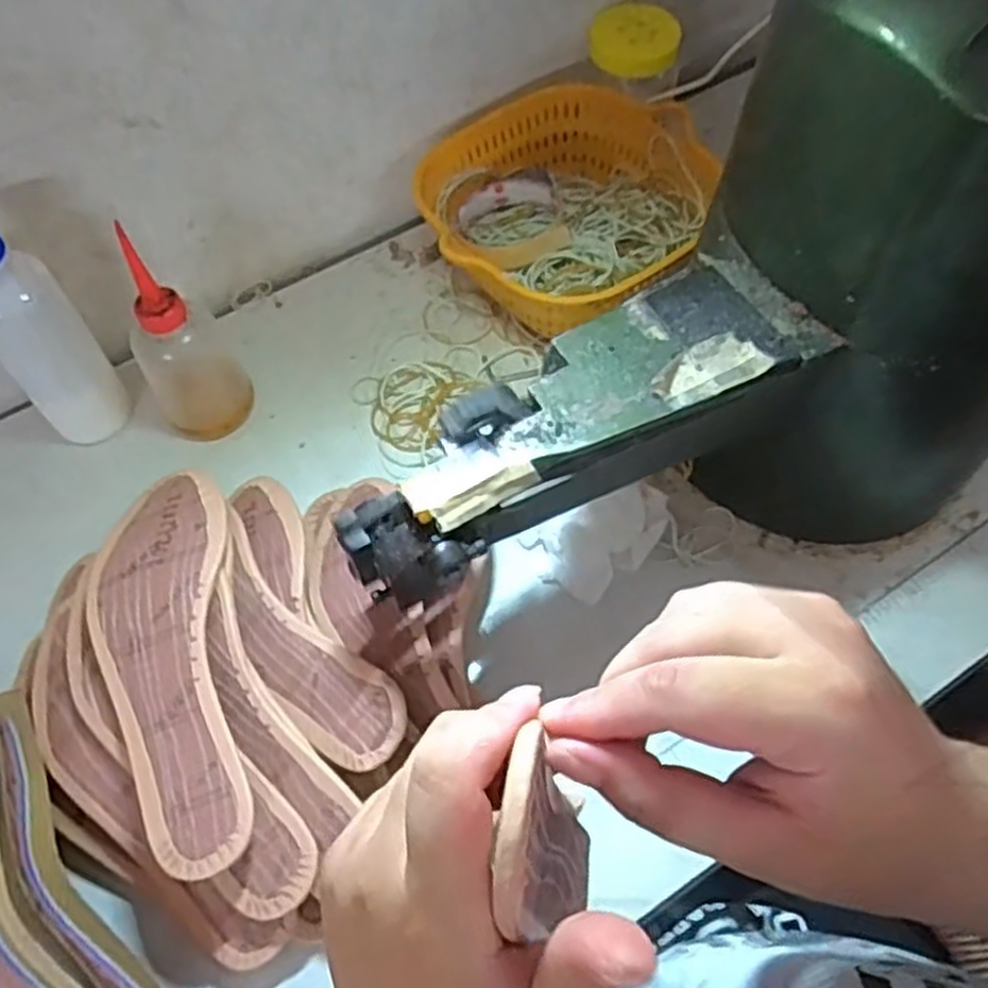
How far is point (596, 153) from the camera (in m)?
0.60
